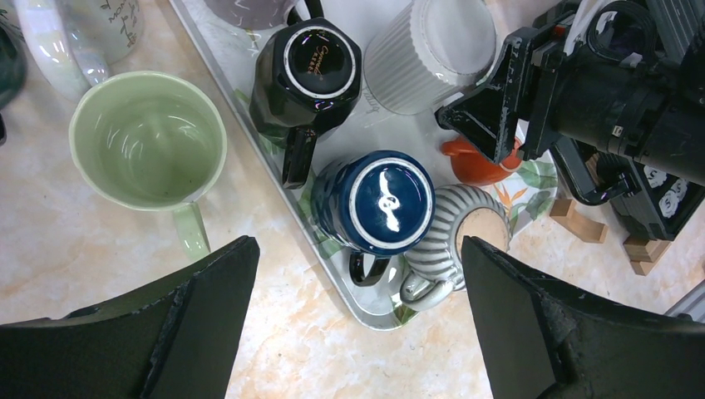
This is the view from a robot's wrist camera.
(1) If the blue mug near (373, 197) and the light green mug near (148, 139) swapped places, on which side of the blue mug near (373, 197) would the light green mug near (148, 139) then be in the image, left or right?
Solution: right
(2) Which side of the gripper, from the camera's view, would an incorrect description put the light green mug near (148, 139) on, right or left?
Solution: right
